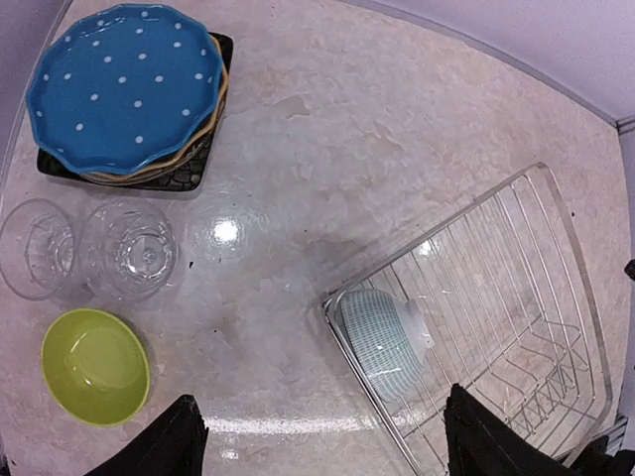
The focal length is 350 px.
Say the lime bowl at (95, 369) is blown leftward. Does it drift toward the middle or the edge of the image?
Answer: The edge
Sliding the camera sideways to get the blue-dotted plate at (124, 86) out of the shot quickest, which way should it move, right or left?
Answer: Right
Would cropping away the left half of the photo leave the blue-dotted plate at (124, 86) in it?
Answer: No
